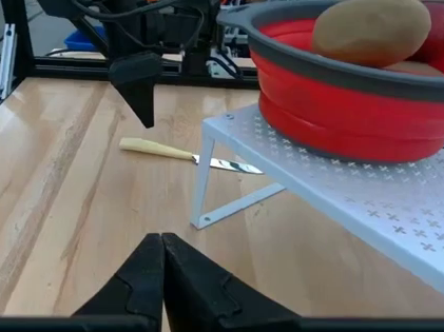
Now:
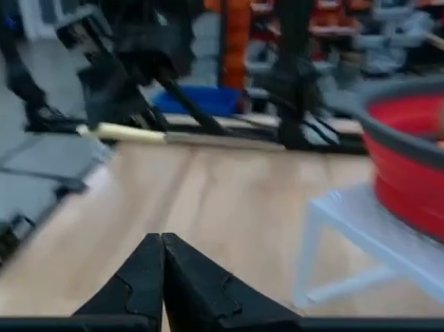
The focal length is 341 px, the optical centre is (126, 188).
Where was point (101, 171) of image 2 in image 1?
[3, 110]
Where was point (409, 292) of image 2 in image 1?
[289, 204]
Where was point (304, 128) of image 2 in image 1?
[207, 61]
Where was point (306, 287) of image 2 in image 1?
[205, 208]
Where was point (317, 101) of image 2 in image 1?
[222, 36]
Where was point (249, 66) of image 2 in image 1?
[161, 0]
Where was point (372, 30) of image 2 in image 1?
out of view
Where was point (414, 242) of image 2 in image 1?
[290, 153]
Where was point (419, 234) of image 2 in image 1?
[294, 145]
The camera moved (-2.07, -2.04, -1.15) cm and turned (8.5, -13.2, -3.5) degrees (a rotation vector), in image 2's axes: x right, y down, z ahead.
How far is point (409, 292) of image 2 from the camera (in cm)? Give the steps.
In image 1: (289, 204)
Lens distortion: too large to triangulate
Depth by eye ≈ 36.9 cm
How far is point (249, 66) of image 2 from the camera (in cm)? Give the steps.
In image 1: (161, 0)
Lens distortion: small
Without the rotation = (161, 0) rotated by (-8.5, 13.2, 3.5) degrees = (249, 58)
Parallax in y = 58 - 66 = -8 px, too small to triangulate
Depth by eye ≈ 212.4 cm
